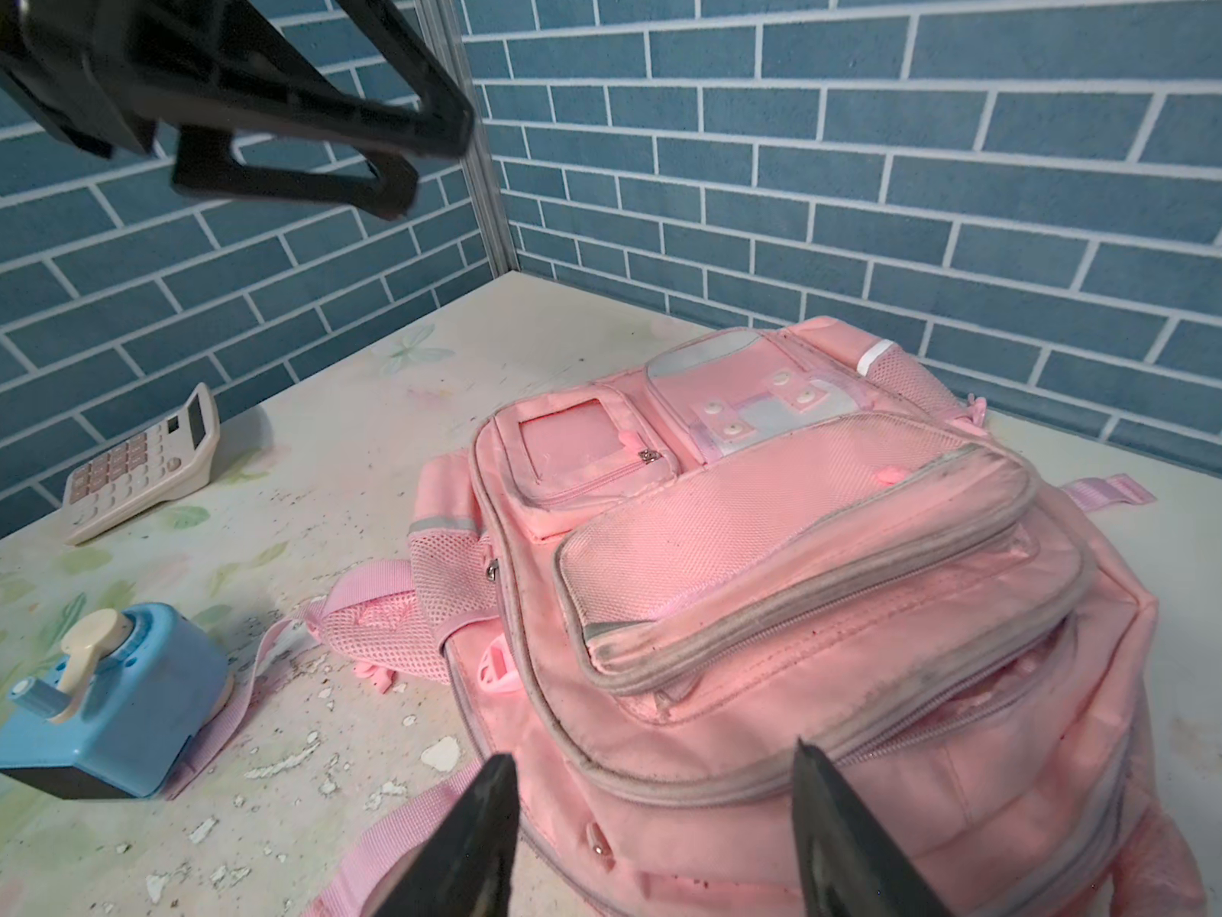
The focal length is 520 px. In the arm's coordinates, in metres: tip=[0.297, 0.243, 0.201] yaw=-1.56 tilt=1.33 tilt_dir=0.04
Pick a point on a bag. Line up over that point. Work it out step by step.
Bag: at (738, 549)
Going straight down, the gripper lands: below the image
Gap right in the image ≈ 0.037 m
Gap up in the image ≈ 0.128 m
Image right, in the arm's axes = (cos(yaw), sin(yaw)) = (cos(-1.56), sin(-1.56)) = (0.011, -1.000)
Image up, in the arm's axes = (-sin(yaw), cos(yaw)) = (1.000, 0.011)
Move = gap right · image right + gap up · image up = 0.037 · (0.011, -1.000) + 0.128 · (1.000, 0.011) = (0.128, -0.036) m
Goal = tip + move = (0.297, 0.243) + (0.128, -0.036) = (0.425, 0.207) m
Length of the move = √(0.128² + (-0.036)²) = 0.133 m
Lined up before the move (within 0.02 m)? 0.133 ≥ 0.02, so no
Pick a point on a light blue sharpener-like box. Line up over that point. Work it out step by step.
Light blue sharpener-like box: at (157, 685)
Going straight down, the gripper lands: below the image
Gap right in the image ≈ -0.279 m
Gap up in the image ≈ 0.107 m
Image right, in the arm's axes = (cos(yaw), sin(yaw)) = (cos(-1.56), sin(-1.56)) = (0.011, -1.000)
Image up, in the arm's axes = (-sin(yaw), cos(yaw)) = (1.000, 0.011)
Move = gap right · image right + gap up · image up = -0.279 · (0.011, -1.000) + 0.107 · (1.000, 0.011) = (0.104, 0.280) m
Goal = tip + move = (0.297, 0.243) + (0.104, 0.280) = (0.401, 0.523) m
Length of the move = √(0.104² + 0.280²) = 0.299 m
Lined up before the move (within 0.02 m)? 0.299 ≥ 0.02, so no
